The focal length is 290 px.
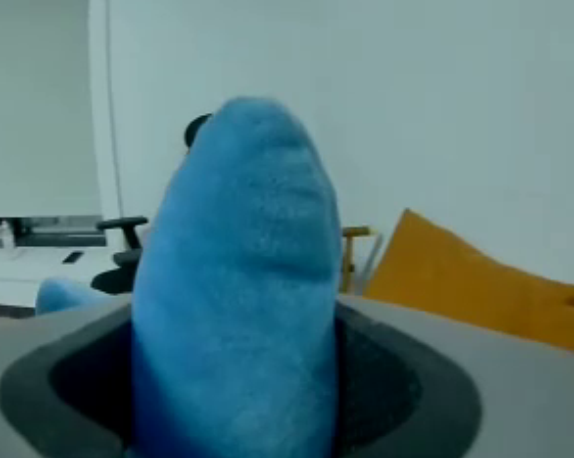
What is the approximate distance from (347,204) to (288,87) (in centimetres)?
69.2

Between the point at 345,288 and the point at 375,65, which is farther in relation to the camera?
the point at 345,288

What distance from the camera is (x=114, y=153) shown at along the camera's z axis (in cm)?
125.5

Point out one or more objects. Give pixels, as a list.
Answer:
- blue pillow (228, 300)

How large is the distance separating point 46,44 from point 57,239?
1230 millimetres

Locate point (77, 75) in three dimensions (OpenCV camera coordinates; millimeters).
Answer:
(-1145, -799, 1211)

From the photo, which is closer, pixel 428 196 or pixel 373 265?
pixel 428 196

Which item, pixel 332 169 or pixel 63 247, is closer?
pixel 332 169

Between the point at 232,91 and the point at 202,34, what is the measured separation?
1.052 feet

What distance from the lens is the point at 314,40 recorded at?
104.2 centimetres

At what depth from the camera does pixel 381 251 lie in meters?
0.840

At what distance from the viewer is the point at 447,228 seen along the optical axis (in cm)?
57.4

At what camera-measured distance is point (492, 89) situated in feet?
1.322

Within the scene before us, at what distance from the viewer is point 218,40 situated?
118.1 centimetres

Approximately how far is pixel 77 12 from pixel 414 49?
1732 millimetres

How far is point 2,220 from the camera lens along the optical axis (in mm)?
1372

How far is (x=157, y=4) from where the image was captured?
41.67 inches

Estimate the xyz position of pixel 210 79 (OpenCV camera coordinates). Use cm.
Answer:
(-35.1, -69.9, 123.5)
